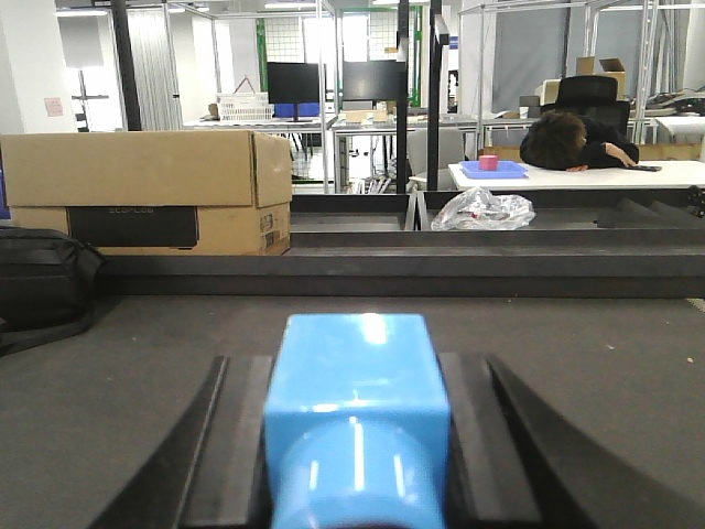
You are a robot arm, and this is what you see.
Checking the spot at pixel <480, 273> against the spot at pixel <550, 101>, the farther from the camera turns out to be the spot at pixel <550, 101>.
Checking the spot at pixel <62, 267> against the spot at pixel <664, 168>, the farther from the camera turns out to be the spot at pixel <664, 168>.
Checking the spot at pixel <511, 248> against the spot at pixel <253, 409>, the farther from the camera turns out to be the spot at pixel <511, 248>.
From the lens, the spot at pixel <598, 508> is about 2.6 in away.
